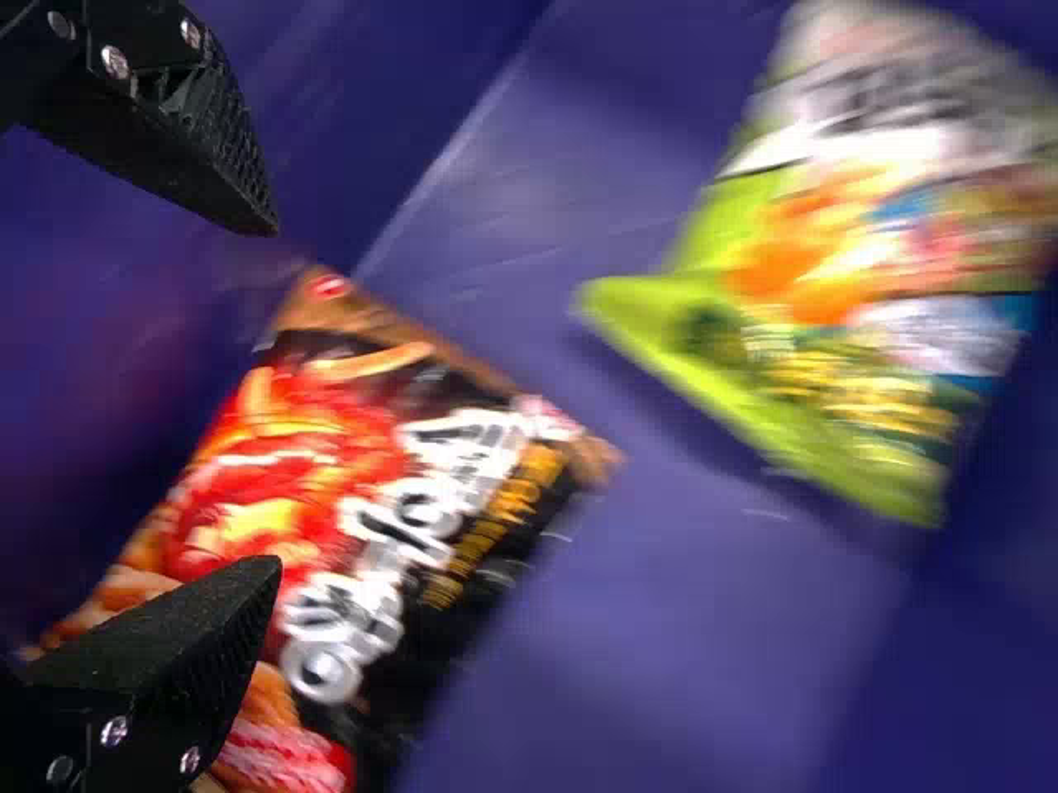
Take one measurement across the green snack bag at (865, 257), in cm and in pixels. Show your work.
Actual size ≈ 21.6 cm
Edge pixels: (741, 433), (1011, 53)
Size in pixels = √((1011 − 741)² + (433 − 53)²) = 466 px
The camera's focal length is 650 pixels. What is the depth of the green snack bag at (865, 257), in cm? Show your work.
Depth = focal length × actual size ÷ size in pixels = 650 × 21.6 ÷ 466 = 30.1 cm
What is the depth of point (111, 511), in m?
0.253
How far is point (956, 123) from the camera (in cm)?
29.3
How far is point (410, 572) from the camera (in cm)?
26.0
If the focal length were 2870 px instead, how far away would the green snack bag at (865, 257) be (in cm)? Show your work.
Depth = focal length × actual size ÷ size in pixels = 2870 × 21.6 ÷ 466 = 133.0 cm
